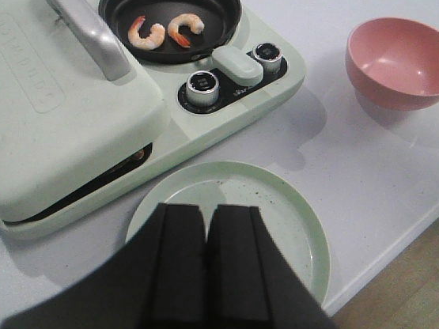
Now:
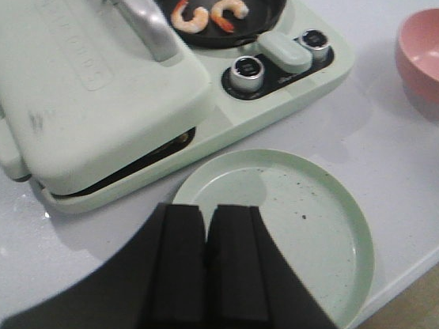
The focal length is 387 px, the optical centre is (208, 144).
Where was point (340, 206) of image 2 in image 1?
[298, 214]
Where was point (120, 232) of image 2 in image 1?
[80, 254]
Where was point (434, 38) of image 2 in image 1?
[382, 46]
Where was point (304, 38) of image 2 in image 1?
[257, 51]
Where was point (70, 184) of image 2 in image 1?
[22, 210]
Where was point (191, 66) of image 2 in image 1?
[142, 85]
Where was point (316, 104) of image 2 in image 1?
[274, 114]
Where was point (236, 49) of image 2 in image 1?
[193, 64]
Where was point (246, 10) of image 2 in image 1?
[202, 25]
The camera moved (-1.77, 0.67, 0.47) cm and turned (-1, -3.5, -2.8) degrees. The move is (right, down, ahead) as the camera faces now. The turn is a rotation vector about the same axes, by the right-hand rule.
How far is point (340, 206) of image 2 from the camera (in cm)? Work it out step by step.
Match in image 1: (298, 214)
Lens distortion: small
Without the rotation = (298, 214) rotated by (1, 3.5, 2.8) degrees = (320, 213)
Disparity in x = 320 - 340 = -20 px
Pixels from centre = 320 - 208 = 112 px
Depth = (focal length * move right - pixels from centre * move ahead) / disparity = (387 * (-1.77) - 112 * 0.47) / (-20) = (-684.99 - 52.64) / (-20) = -737.63 / (-20) = 36.9 cm
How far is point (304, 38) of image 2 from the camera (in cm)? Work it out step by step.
Match in image 1: (257, 51)
Lens distortion: small
Without the rotation = (257, 51) rotated by (1, 3.5, 2.8) degrees = (286, 46)
Disparity in x = 286 - 304 = -18 px
Pixels from centre = 286 - 208 = 78 px
Depth = (focal length * move right - pixels from centre * move ahead) / disparity = (387 * (-1.77) - 78 * 0.47) / (-18) = (-684.99 - 36.66) / (-18) = -721.65 / (-18) = 40.1 cm
